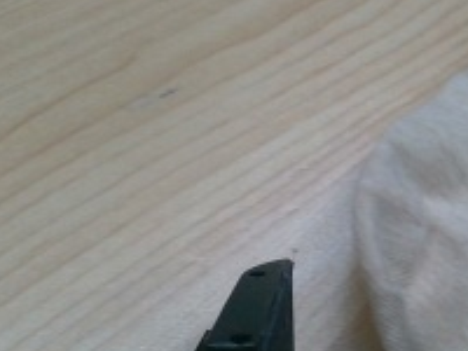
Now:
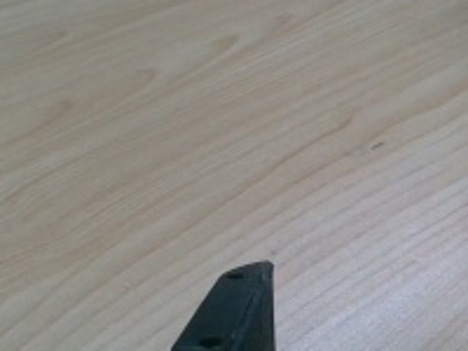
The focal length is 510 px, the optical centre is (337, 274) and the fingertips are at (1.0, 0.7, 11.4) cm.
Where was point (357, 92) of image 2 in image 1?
[152, 16]
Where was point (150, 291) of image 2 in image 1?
out of view
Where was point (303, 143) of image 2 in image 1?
[62, 92]
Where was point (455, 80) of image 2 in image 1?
out of view
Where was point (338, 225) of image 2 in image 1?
[92, 214]
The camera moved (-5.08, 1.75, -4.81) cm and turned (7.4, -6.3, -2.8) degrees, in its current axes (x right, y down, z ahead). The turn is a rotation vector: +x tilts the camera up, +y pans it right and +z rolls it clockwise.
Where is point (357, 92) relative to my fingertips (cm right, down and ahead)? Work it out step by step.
In image 1: (152, 16)
Lens distortion: small
Without the rotation = (152, 16) rotated by (-7.4, 6.3, 2.8) degrees = (231, 94)
Shift in x = 231 - 357 = -126 px
Pixels from centre = 231 - 337 = -106 px
Depth = (focal length * move right - pixels from centre * move ahead) / shift = (510 * (-5.08) - (-106) * (-4.81)) / (-126) = (-2590.8 - 509.86) / (-126) = -3100.66 / (-126) = 24.6 cm
Right of the camera = (x - centre x) * depth / focal length = (357 - 337) * 24.6 / 510 = 1.0 cm
Down from the camera = (y - centre y) * depth / focal length = (92 - 274) * 24.6 / 510 = -8.8 cm
From the fingertips = (right, down, depth) - fingertips = (1.0, -8.8, 24.6) - (1.0, 0.7, 11.4) = (0.0, -9.5, 13.2) cm
Is that point where the fingertips would close? no
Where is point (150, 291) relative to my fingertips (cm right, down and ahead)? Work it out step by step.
In image 1: out of view, so can't triangulate
Depth ≈ 17.4 cm
Right of the camera = (x - centre x) * depth / focal length = (150 - 337) * 17.4 / 510 = -6.4 cm
Down from the camera = (y - centre y) * depth / focal length = (291 - 274) * 17.4 / 510 = 0.6 cm
From the fingertips = (right, down, depth) - fingertips = (-6.4, 0.6, 17.4) - (1.0, 0.7, 11.4) = (-7.4, -0.1, 6.0) cm
Is that point where the fingertips would close? no
